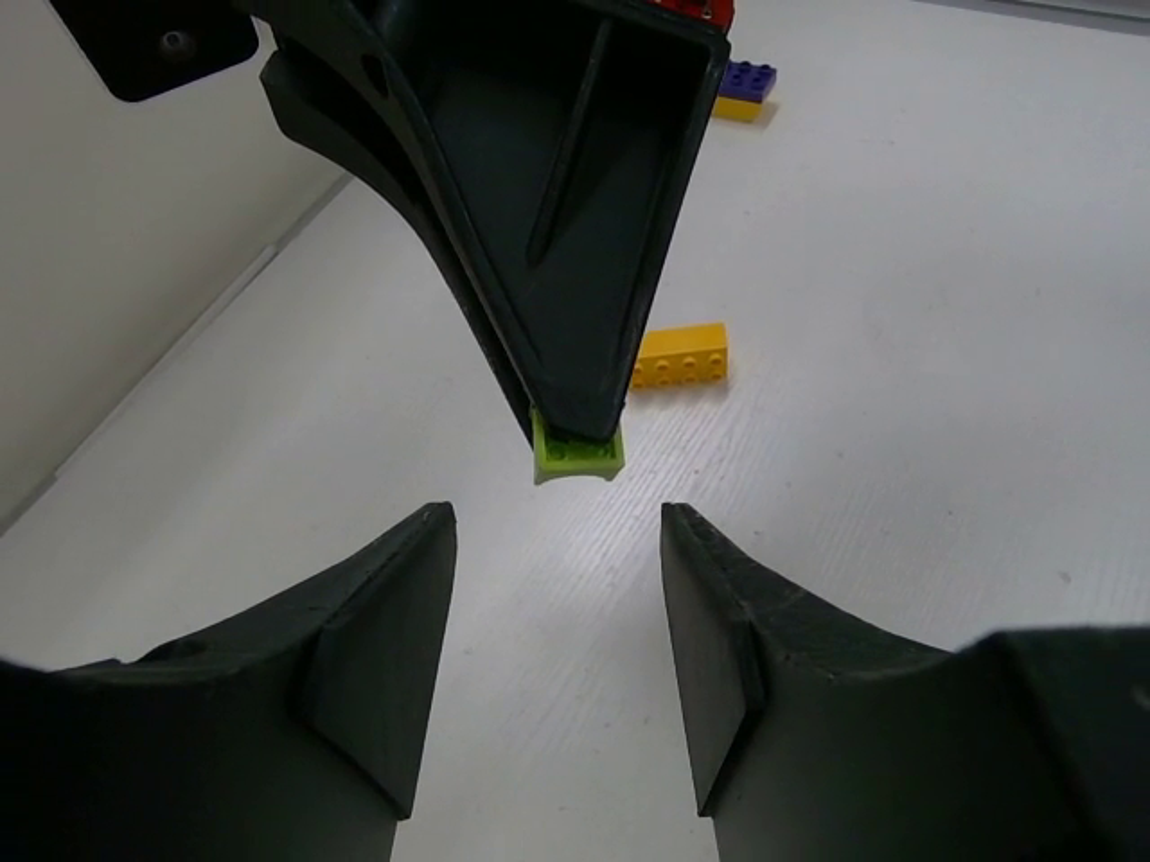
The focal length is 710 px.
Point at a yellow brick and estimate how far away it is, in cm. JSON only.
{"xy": [689, 354], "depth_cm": 42.1}
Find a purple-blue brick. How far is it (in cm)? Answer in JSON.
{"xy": [748, 81], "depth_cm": 53.8}
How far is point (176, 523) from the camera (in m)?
0.455
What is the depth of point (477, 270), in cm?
13.0
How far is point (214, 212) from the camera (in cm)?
53.1
